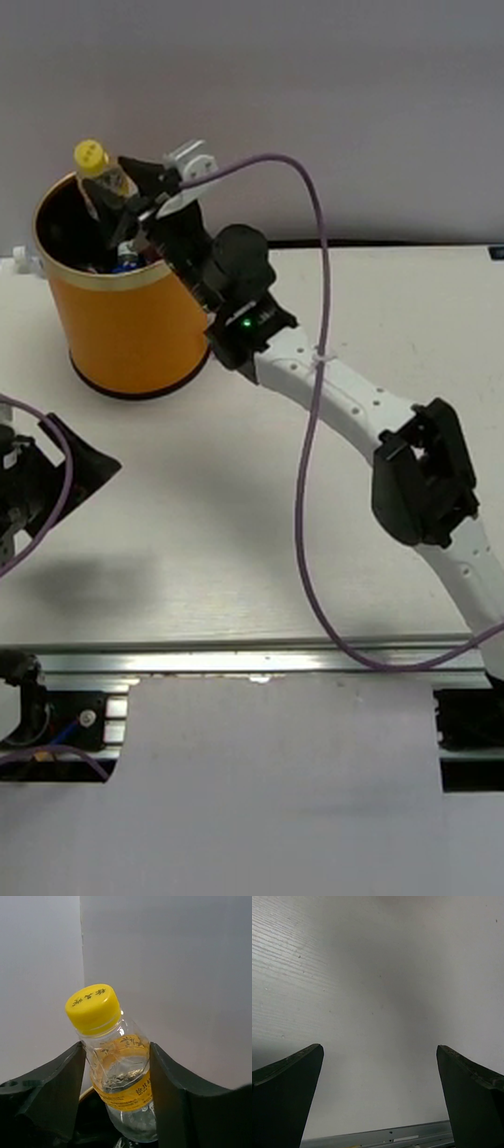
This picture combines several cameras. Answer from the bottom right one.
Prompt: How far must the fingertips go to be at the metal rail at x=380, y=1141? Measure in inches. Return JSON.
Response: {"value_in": 11.1}

